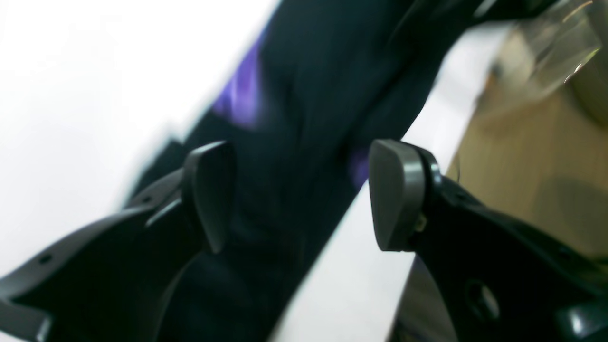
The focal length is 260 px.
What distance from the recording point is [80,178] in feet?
0.695

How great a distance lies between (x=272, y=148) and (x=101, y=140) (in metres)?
0.145

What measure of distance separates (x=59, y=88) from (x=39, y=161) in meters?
0.064

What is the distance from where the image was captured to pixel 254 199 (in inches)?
8.52

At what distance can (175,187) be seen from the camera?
8.4 cm

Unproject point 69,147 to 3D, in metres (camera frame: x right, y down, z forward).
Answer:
(-0.201, -0.022, 0.214)

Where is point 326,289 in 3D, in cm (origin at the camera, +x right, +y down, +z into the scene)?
(1.4, 9.8, 21.8)

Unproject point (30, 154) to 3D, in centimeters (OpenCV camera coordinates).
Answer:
(-22.9, -1.6, 20.8)

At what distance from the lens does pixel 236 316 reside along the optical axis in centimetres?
21.2

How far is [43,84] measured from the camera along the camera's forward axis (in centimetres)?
21.6

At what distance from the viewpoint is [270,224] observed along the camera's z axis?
217mm

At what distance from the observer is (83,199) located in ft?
0.688

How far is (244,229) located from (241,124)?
3.53 inches

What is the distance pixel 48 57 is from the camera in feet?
0.718

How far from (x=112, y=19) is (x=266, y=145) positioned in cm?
18.1

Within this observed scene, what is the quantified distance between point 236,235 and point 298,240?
5.2 cm

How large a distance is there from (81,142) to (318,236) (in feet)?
0.709

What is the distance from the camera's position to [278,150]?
222 mm
